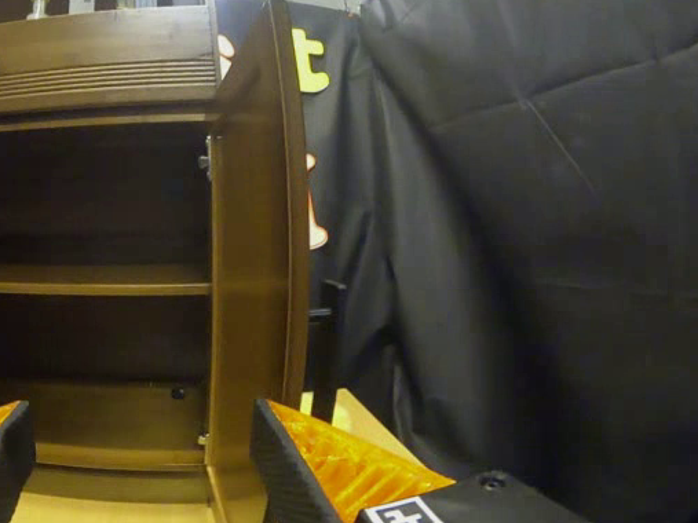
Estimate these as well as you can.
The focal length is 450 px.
### Identify the one closer to the camera: the spot at 153,242 or the spot at 127,446.
a: the spot at 127,446 b: the spot at 153,242
a

### If I drew a straight line from the spot at 132,29 to the spot at 153,242, how long would it be?
a: 70.0 centimeters b: 104.7 centimeters c: 46.8 centimeters d: 156.5 centimeters
c

### Give the 3D distance separating the spot at 127,446 and the spot at 142,423.
a: 14.5 centimeters b: 8.6 centimeters c: 24.4 centimeters d: 5.1 centimeters
b

### How far back from the lens is the spot at 142,423?
a: 125.5 centimeters b: 244.7 centimeters c: 33.0 centimeters d: 64.4 centimeters
d

